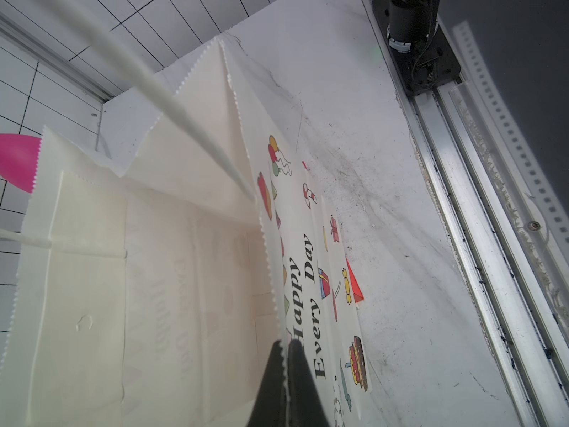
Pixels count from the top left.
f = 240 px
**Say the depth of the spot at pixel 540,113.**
Roughly 28.8cm from the viewpoint.

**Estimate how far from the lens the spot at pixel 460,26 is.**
34.9cm or so.

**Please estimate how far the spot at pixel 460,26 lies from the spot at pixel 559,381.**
My estimate is 41.7cm.

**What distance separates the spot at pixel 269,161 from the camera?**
Maybe 12.8cm.

